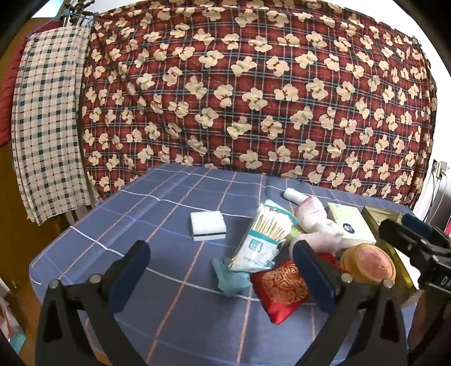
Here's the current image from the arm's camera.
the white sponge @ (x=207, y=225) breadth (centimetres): 5.8
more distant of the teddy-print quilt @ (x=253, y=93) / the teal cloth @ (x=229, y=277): teddy-print quilt
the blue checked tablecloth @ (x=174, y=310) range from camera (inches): 6.6
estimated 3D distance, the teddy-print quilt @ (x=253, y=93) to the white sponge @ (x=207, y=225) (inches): 16.4
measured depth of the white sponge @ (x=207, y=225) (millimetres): 288
